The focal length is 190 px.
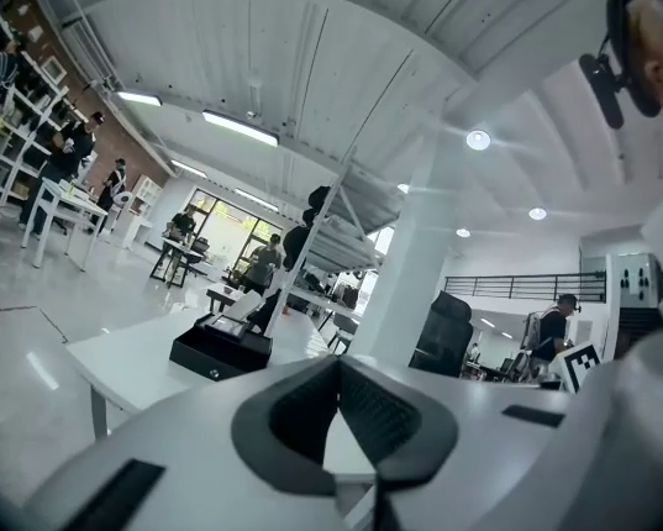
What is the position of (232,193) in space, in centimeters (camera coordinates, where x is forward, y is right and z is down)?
(422.9, -249.2, -182.2)

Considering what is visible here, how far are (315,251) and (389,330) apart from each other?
123.6 centimetres

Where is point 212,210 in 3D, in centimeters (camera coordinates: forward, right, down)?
(417.3, -299.5, -138.8)

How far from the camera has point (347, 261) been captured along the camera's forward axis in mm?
1740

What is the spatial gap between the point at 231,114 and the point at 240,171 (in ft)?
5.965

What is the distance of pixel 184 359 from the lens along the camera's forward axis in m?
0.346

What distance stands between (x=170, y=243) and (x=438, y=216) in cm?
397.1

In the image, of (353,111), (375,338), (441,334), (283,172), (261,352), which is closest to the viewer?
(261,352)

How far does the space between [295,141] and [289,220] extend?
92.77 inches

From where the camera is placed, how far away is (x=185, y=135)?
2929 millimetres

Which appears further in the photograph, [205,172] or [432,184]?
[205,172]

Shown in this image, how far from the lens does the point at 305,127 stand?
6.948 ft

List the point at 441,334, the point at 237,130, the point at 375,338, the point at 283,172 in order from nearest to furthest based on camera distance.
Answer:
the point at 375,338, the point at 441,334, the point at 237,130, the point at 283,172

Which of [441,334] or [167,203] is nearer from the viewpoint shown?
[441,334]

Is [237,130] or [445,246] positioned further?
[237,130]

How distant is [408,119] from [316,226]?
5.161ft

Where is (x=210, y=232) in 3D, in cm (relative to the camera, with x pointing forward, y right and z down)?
(417.2, -302.3, -81.7)

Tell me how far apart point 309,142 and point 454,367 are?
305.6 cm

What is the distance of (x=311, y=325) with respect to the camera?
226.3 centimetres

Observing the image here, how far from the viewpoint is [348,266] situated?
1888 mm

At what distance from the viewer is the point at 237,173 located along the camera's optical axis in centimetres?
386.6

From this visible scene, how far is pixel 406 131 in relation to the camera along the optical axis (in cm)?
163.4

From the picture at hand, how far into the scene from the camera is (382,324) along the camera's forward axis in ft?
2.691
